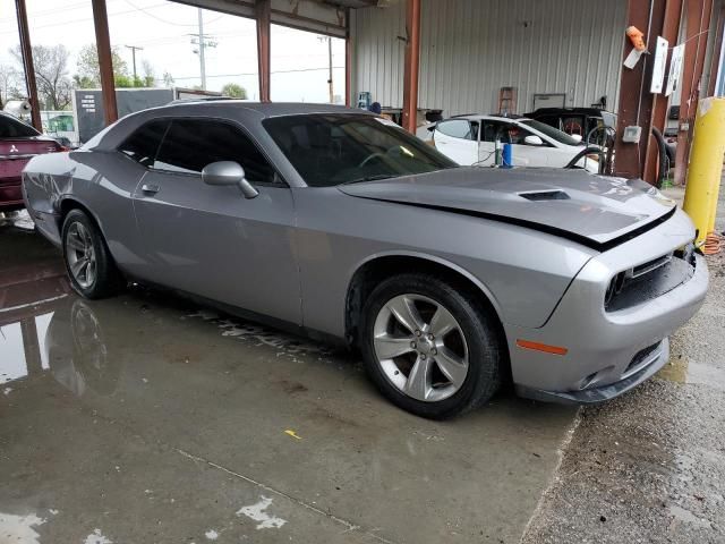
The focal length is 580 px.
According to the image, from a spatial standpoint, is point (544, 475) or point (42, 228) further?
point (42, 228)

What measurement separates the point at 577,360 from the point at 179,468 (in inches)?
64.3

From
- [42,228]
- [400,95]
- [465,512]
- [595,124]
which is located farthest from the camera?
[400,95]

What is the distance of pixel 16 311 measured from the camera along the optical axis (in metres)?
4.28

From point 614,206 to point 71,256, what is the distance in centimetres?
392

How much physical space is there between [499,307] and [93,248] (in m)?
3.17

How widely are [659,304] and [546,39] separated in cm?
1841

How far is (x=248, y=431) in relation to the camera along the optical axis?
8.55ft

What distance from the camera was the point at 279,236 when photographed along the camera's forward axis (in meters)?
2.97

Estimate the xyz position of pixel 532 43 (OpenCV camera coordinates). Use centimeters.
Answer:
(557, -745, 1880)

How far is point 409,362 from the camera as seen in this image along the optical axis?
9.26ft

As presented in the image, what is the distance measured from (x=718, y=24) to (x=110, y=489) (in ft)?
65.6

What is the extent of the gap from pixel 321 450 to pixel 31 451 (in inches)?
48.7

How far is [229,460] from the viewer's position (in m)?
2.38

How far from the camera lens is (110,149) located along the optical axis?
4117 mm

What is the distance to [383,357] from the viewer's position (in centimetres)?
276

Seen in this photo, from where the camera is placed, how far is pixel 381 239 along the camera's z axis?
2607mm

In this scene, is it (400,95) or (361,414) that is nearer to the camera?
(361,414)

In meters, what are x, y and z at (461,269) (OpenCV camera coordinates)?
(0.41, -0.01, 2.38)

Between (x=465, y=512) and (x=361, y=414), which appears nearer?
(x=465, y=512)

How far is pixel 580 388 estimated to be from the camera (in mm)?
2328

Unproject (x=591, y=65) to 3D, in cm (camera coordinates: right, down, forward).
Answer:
(707, -637, 1773)

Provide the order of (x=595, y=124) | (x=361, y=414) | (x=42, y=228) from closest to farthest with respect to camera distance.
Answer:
1. (x=361, y=414)
2. (x=42, y=228)
3. (x=595, y=124)
